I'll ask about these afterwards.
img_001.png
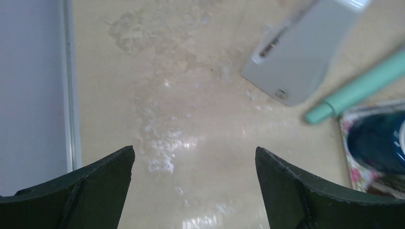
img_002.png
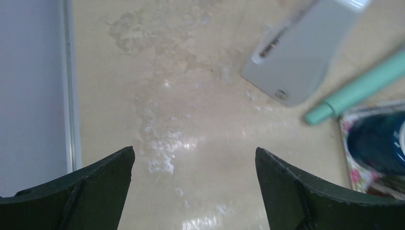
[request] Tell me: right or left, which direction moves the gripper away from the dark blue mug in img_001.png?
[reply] left
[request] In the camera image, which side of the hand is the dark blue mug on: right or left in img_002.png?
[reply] right
